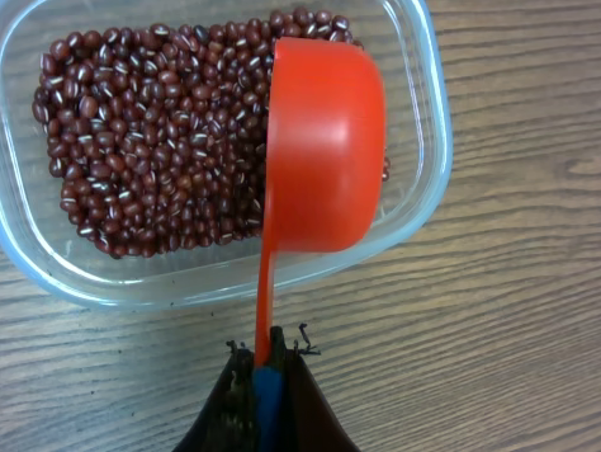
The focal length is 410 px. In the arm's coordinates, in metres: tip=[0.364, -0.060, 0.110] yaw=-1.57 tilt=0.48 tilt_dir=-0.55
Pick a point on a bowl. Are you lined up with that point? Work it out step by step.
Bowl: at (12, 24)
Spot straight below the gripper: (218, 285)
Error right in the picture ≈ -0.070 m
Error up in the picture ≈ 0.092 m
Picture right, in the arm's axes = (cos(yaw), sin(yaw)) = (cos(-1.57), sin(-1.57)) = (0.001, -1.000)
Picture up, in the arm's axes = (-sin(yaw), cos(yaw)) = (1.000, 0.001)
Move = error right * picture right + error up * picture up = -0.070 * (0.001, -1.000) + 0.092 * (1.000, 0.001) = (0.092, 0.070) m
New position = tip + move = (0.364, -0.060) + (0.092, 0.070) = (0.456, 0.010) m
Distance to move = sqrt(0.092^2 + 0.070^2) = 0.116 m
Lined up (within 0.02 m)? 0.116 >= 0.02, so no
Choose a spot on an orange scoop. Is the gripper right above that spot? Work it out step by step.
Orange scoop: at (327, 98)
Spot straight below the gripper: (218, 285)
Error right in the picture ≈ 0.016 m
Error up in the picture ≈ 0.067 m
Picture right, in the arm's axes = (cos(yaw), sin(yaw)) = (cos(-1.57), sin(-1.57)) = (0.001, -1.000)
Picture up, in the arm's axes = (-sin(yaw), cos(yaw)) = (1.000, 0.001)
Move = error right * picture right + error up * picture up = 0.016 * (0.001, -1.000) + 0.067 * (1.000, 0.001) = (0.067, -0.016) m
New position = tip + move = (0.364, -0.060) + (0.067, -0.016) = (0.431, -0.076) m
Distance to move = sqrt(0.067^2 + (-0.016)^2) = 0.069 m
Lined up (within 0.02 m)? 0.069 >= 0.02, so no
